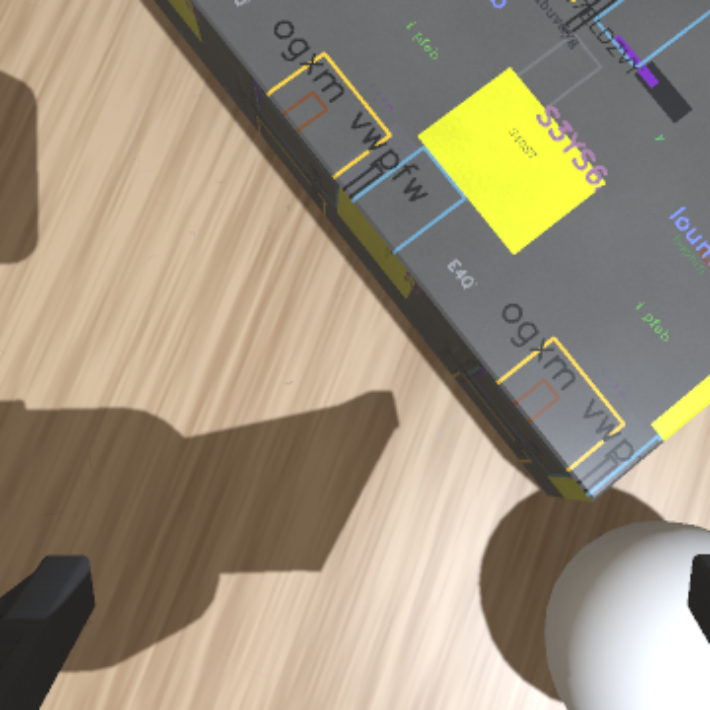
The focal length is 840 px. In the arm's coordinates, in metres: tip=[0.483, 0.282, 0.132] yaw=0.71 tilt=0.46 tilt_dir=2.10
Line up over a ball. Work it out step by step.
Ball: at (638, 622)
Where the gripper would land: (354, 525)
Error right in the picture ~ 0.057 m
Error up in the picture ~ -0.016 m
Picture right, in the arm's axes = (cos(yaw), sin(yaw)) = (cos(0.71), sin(0.71)) = (0.758, 0.652)
Picture up, in the arm's axes = (-sin(yaw), cos(yaw)) = (-0.652, 0.758)
Move = error right * picture right + error up * picture up = 0.057 * (0.758, 0.652) + (-0.016) * (-0.652, 0.758) = (0.054, 0.025) m
Target = tip + move = (0.483, 0.282) + (0.054, 0.025) = (0.537, 0.307) m
Length of the move = sqrt(0.054**2 + 0.025**2) = 0.060 m
Lined up already (within 0.02 m)? 0.060 >= 0.02, so no
